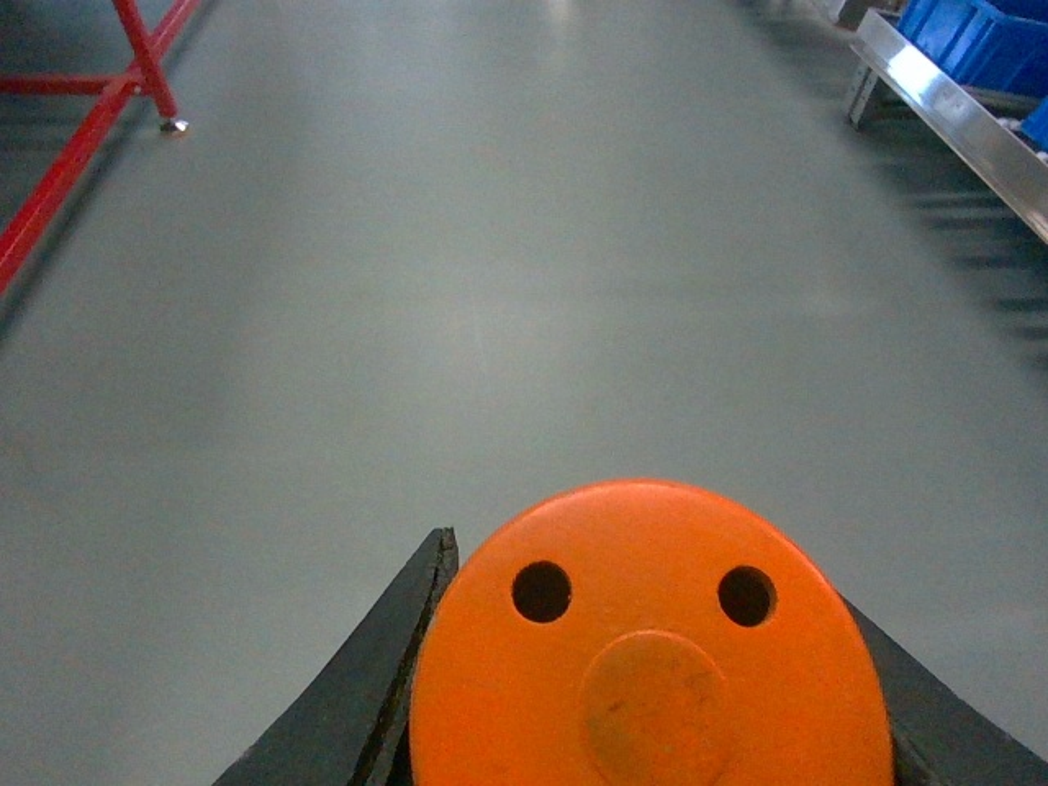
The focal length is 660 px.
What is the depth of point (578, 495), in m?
0.07
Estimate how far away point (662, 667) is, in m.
0.06
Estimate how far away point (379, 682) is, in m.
0.07
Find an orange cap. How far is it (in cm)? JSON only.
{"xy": [639, 634], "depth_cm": 6.4}
